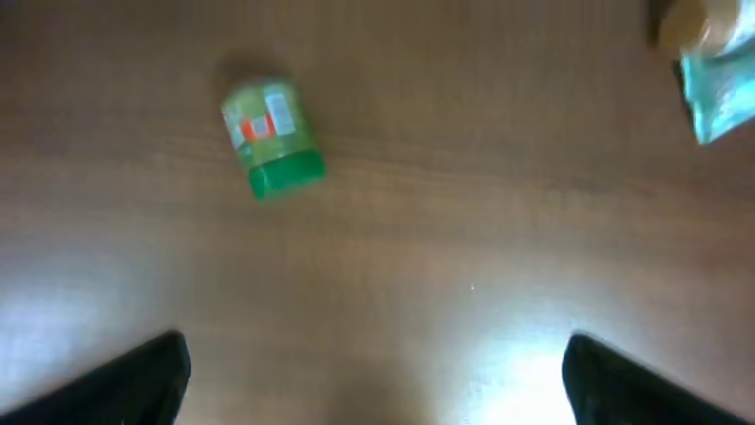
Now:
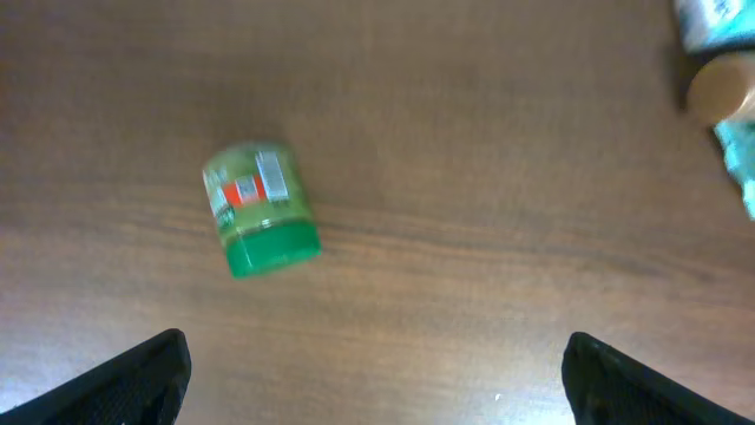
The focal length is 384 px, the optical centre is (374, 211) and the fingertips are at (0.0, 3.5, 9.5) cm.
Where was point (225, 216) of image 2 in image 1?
[244, 150]
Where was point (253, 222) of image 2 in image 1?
[268, 156]
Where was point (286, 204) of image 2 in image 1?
[294, 138]
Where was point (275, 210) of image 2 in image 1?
[285, 144]
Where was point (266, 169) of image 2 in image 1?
[274, 107]
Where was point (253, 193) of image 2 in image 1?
[265, 129]
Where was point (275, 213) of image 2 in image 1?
[285, 146]
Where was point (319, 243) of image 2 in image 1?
[325, 169]
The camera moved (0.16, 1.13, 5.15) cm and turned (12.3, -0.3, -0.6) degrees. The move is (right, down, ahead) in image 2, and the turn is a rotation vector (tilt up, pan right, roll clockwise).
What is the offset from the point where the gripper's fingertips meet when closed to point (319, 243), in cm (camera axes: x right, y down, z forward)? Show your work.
Same point in image 1: (325, 169)
Lens distortion: small
Without the rotation = (325, 169) rotated by (-12.3, 0.3, 0.6) degrees = (327, 251)
Shift in x = 327 − 319 = 8 px, too small to triangulate
Estimated depth ≈ 27.6 cm
Right of the camera = (x − centre x) × depth / focal length = (319 − 374) × 27.6 / 384 = -4.0 cm
Down from the camera = (y − centre y) × depth / focal length = (243 − 211) × 27.6 / 384 = 2.3 cm
Offset = (right, down, depth) − fingertips = (-4.0, 2.3, 27.6) − (0.0, 3.5, 9.5) = (-4.0, -1.2, 18.1) cm
Between the fingers? no
